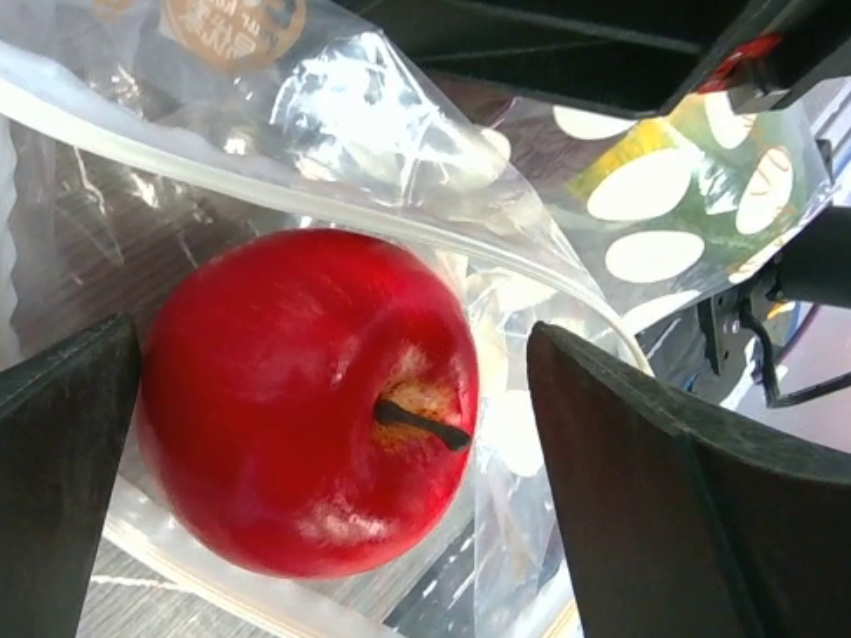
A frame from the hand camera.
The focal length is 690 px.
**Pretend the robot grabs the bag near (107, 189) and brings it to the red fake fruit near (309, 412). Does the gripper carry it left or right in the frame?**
right

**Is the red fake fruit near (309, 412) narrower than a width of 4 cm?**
no

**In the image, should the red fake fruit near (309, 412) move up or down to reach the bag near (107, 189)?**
up

